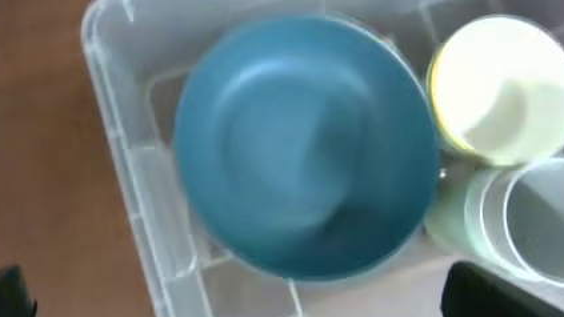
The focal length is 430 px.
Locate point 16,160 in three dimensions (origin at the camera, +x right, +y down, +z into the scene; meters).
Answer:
(-0.236, 0.002, 0.364)

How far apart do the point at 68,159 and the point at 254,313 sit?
0.694ft

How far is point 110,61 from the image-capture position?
0.885ft

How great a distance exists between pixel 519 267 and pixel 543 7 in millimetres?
241

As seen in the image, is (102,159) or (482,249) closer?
(482,249)

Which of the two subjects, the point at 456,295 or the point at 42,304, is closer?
the point at 456,295

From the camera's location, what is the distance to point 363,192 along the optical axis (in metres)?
0.372

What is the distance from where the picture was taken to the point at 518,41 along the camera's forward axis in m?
0.379

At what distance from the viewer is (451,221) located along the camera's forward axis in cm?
33.6

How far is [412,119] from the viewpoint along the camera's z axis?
1.181 ft

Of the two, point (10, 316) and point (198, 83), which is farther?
point (198, 83)

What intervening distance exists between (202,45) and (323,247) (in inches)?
7.54

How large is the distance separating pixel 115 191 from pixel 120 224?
0.097 feet

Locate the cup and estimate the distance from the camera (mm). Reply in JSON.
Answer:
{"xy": [560, 220], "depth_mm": 317}

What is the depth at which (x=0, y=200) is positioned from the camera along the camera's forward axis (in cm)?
35.8

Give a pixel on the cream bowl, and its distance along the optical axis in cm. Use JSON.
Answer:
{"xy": [506, 87], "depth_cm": 40.9}

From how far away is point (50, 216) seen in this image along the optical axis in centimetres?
36.2

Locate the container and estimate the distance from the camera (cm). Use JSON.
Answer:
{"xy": [112, 16], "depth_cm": 26.5}

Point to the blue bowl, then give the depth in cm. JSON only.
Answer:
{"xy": [303, 147], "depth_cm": 37.3}

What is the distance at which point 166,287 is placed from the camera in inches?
9.82

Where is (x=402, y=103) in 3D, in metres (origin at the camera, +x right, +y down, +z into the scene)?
(0.097, -0.046, 0.363)
